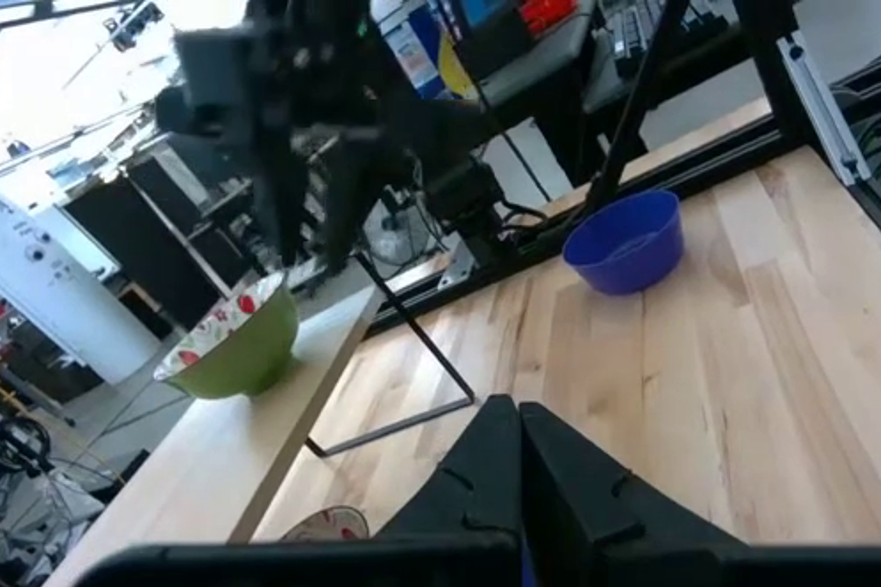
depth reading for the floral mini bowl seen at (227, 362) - 39.3 centimetres.
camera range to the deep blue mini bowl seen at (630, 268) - 50.9 centimetres.
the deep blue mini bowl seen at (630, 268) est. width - 9.8 centimetres.
